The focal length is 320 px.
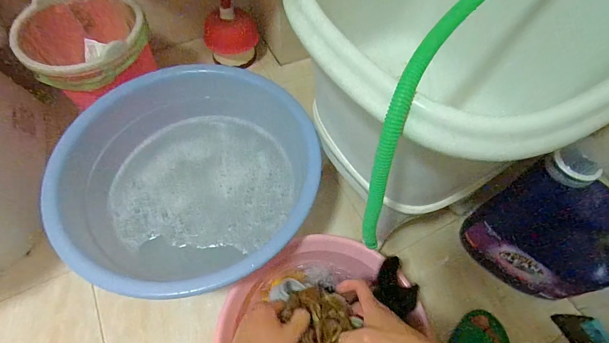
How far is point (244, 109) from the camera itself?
811mm

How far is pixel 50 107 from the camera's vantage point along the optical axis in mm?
896

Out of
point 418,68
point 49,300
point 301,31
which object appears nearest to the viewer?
point 418,68

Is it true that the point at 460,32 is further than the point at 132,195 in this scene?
No

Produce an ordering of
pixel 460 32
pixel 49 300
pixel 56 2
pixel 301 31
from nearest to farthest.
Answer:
pixel 301 31
pixel 460 32
pixel 49 300
pixel 56 2

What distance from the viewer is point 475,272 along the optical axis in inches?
30.03

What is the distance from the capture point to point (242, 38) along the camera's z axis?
3.294ft

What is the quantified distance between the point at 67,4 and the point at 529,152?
3.167 ft

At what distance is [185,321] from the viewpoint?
2.141ft

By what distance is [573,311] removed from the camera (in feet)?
2.21

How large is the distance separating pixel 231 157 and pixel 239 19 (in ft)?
1.54

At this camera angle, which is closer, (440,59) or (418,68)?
(418,68)

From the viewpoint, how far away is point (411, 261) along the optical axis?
0.77m

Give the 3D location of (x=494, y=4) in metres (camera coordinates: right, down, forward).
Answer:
(0.311, -0.274, 0.533)

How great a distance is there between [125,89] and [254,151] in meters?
0.31

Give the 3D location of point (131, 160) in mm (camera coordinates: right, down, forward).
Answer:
(-405, -26, 757)

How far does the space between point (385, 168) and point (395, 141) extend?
3.1 cm

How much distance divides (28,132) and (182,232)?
53.8 cm

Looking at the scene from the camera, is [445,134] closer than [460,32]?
Yes

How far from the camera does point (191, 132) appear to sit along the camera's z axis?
2.639 feet

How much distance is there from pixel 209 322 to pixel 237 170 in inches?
12.96

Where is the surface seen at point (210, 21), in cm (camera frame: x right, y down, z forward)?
(-27.7, -44.3, 96.0)

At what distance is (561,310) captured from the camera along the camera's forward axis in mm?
693
